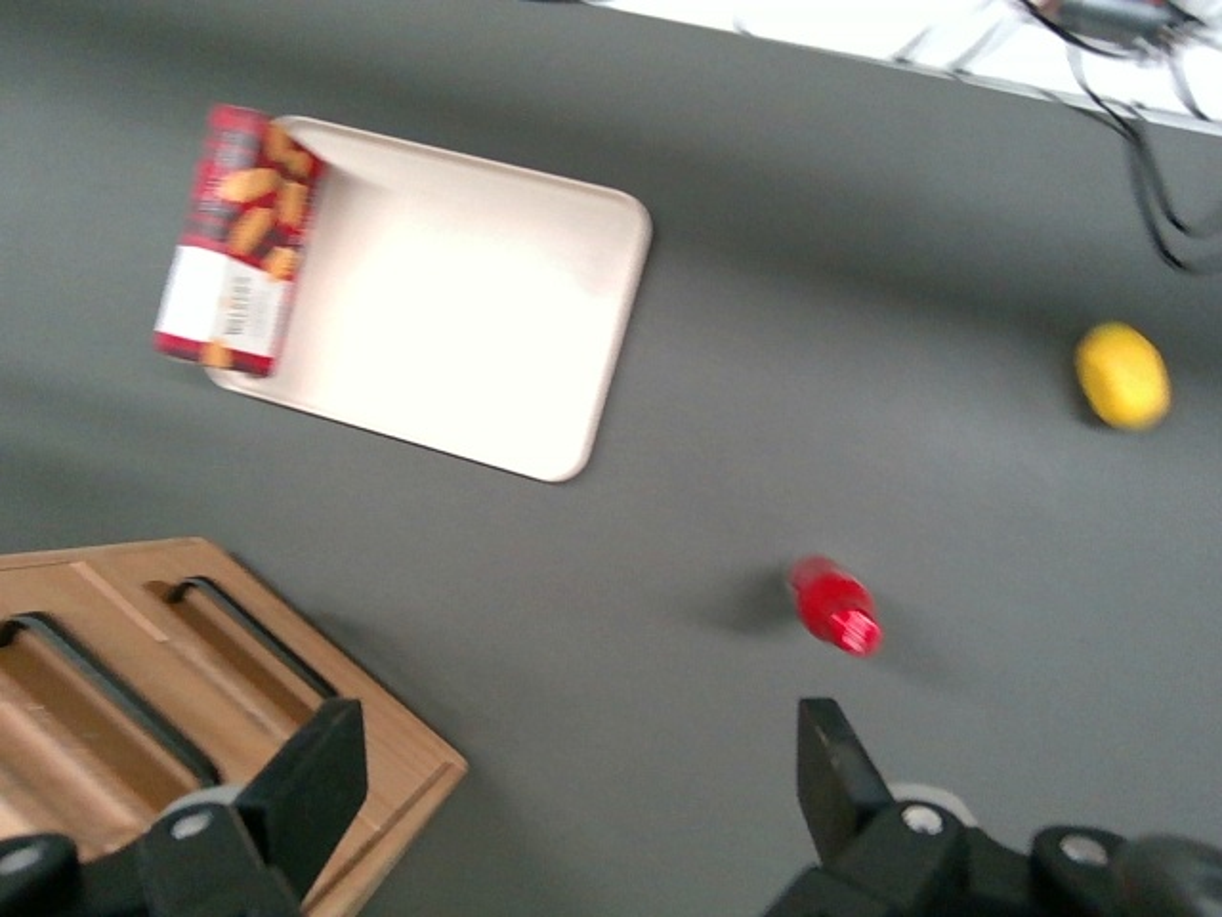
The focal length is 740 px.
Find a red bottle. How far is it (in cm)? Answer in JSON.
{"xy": [833, 600], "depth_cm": 51.1}
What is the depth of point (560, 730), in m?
0.677
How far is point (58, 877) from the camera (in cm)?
9.1
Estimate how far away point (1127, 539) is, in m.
0.623
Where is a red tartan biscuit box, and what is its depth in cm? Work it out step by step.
Position in the image: (226, 297)
Edge pixels: (210, 366), (273, 123)
Span in the image = sqrt((273 - 210)^2 + (366 - 123)^2) = 251 px
Real span ≈ 21.0 cm
Distance from the camera = focal length * real span / span in the image = 740 * 21.0 / 251 = 61.9 cm
